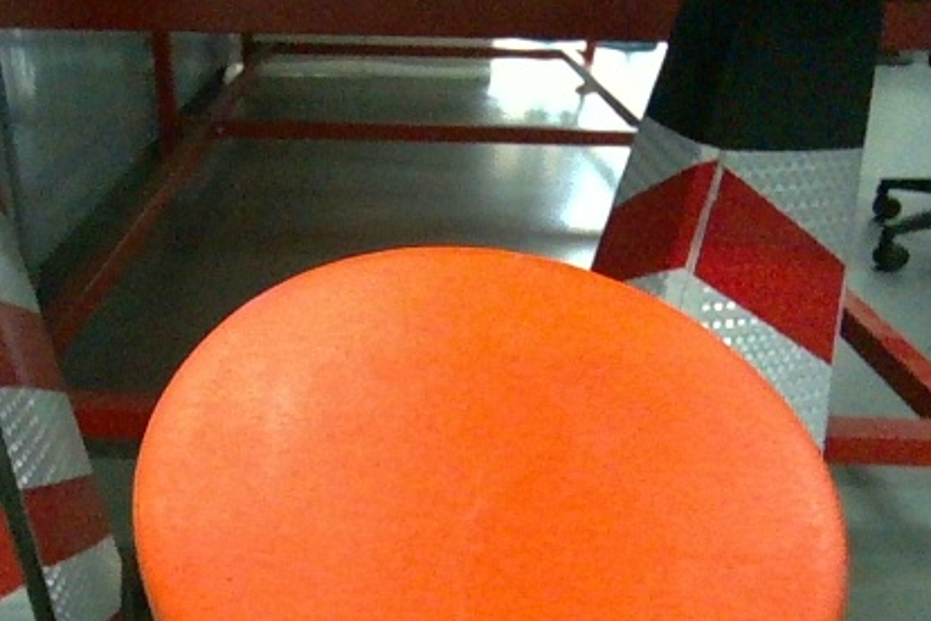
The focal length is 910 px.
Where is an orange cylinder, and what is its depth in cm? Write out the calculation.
Pixel: (489, 597)
Opposite edges: (149, 599), (846, 599)
Span in the image = 846 − 149 = 697 px
Physical span ≈ 4.7 cm
Distance = focal length × physical span / span in the image = 910 × 4.7 / 697 = 6.1 cm
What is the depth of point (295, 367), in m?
0.065
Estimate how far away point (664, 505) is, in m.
0.062
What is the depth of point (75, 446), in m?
0.695
